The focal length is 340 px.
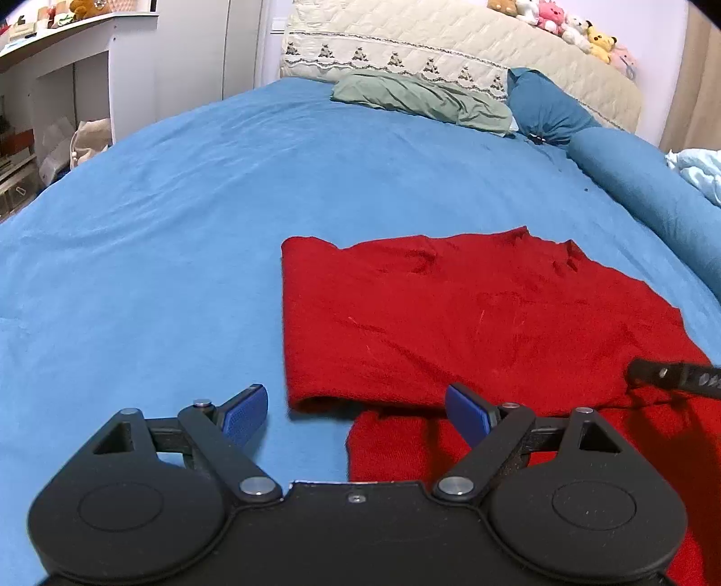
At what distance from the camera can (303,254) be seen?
0.800 ft

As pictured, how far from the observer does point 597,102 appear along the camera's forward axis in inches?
42.22

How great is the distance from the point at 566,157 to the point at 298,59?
1.158m

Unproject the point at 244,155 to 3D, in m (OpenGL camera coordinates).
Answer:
(-0.163, 0.224, -0.424)

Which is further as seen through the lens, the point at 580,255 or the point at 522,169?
the point at 522,169

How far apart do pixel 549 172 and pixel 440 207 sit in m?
0.549

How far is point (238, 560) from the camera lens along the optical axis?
0.134 feet

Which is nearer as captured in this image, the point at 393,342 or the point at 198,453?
the point at 198,453

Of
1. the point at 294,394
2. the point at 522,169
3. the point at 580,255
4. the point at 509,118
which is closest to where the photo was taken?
the point at 294,394

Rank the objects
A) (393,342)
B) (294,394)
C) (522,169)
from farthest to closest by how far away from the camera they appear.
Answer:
(522,169), (393,342), (294,394)

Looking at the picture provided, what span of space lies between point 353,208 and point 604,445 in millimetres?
316

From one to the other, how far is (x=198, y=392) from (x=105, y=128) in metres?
0.800

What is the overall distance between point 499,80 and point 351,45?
0.654m

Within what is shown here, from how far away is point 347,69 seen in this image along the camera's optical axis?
1149mm

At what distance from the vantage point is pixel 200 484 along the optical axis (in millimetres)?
57

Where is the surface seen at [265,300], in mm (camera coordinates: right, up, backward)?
(-63, 8, -222)

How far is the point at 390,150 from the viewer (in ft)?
1.748

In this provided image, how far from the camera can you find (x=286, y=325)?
0.191m

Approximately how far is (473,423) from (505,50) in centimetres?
160.9

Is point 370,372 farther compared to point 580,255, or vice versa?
point 580,255

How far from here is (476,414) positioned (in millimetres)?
113

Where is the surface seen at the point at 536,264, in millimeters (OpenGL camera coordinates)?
(182, 49, -310)

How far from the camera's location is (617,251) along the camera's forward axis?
41.8 centimetres
